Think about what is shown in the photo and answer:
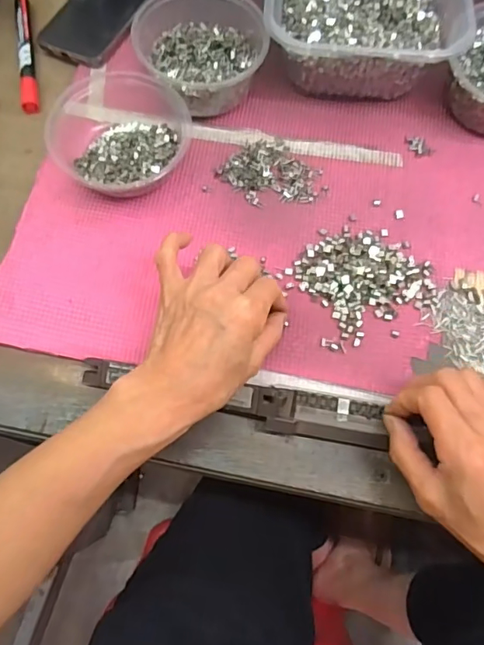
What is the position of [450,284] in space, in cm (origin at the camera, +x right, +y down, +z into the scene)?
(17.1, -3.1, 40.8)

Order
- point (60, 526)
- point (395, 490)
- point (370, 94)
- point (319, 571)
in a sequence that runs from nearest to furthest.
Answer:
point (60, 526), point (395, 490), point (370, 94), point (319, 571)

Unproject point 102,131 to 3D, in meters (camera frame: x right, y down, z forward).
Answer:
(-0.125, -0.172, 0.448)

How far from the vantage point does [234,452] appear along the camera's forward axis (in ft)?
1.217

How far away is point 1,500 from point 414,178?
40.2 centimetres

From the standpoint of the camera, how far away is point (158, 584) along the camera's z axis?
0.508 meters

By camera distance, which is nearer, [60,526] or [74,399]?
[60,526]

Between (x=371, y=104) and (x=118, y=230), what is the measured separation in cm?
26.5

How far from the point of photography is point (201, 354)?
0.314 meters

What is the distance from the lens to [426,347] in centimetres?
39.2

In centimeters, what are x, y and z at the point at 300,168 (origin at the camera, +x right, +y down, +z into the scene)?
(5.2, -13.7, 44.3)

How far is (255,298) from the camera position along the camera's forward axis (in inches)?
12.91

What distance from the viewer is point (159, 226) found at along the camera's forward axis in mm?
425

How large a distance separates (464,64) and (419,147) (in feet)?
0.245

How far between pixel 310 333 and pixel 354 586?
1.778ft

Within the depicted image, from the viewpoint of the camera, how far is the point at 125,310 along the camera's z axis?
1.313ft

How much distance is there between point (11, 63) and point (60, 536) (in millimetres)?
436

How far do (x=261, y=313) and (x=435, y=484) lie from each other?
15.2cm

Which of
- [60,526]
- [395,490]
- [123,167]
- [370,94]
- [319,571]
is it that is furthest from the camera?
[319,571]

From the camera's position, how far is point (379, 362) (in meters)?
0.386

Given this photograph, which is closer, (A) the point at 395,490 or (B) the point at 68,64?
(A) the point at 395,490

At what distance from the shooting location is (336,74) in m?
0.432

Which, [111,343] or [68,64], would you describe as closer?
[111,343]
